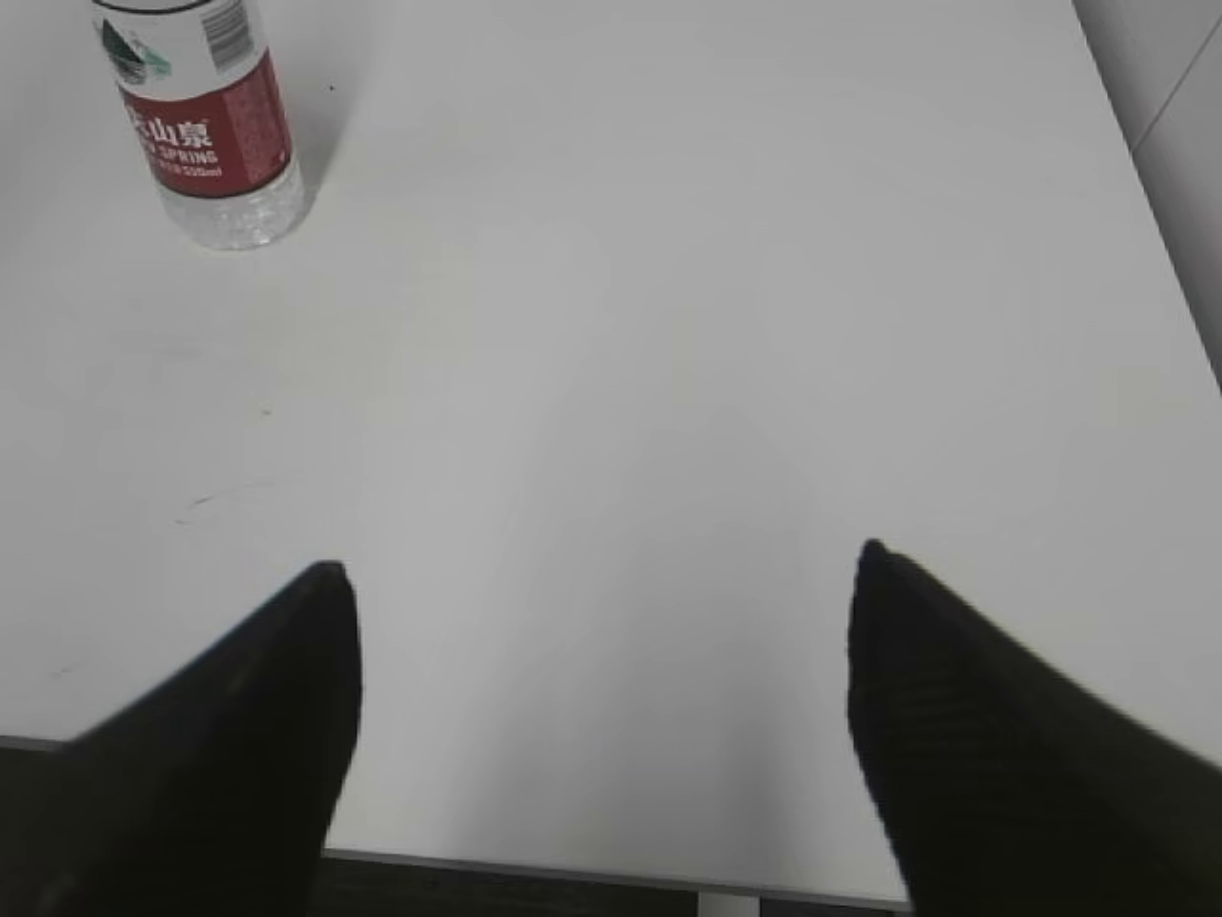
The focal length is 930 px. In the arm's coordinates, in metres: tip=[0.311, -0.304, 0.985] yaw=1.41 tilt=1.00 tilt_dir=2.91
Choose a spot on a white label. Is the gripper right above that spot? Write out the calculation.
White label: at (180, 56)
Spot straight below the gripper: (529, 863)
Error right in the image ≈ -0.140 m
Error up in the image ≈ 0.261 m
Image right, in the arm's axes = (cos(yaw), sin(yaw)) = (cos(1.41), sin(1.41)) = (0.160, 0.987)
Image up, in the arm's axes = (-sin(yaw), cos(yaw)) = (-0.987, 0.160)
Move = error right * image right + error up * image up = -0.140 * (0.160, 0.987) + 0.261 * (-0.987, 0.160) = (-0.280, -0.096) m
New position = tip + move = (0.311, -0.304) + (-0.280, -0.096) = (0.031, -0.400) m
Distance to move = sqrt((-0.280)^2 + (-0.096)^2) = 0.296 m
Lined up (within 0.02 m)? 0.296 >= 0.02, so no
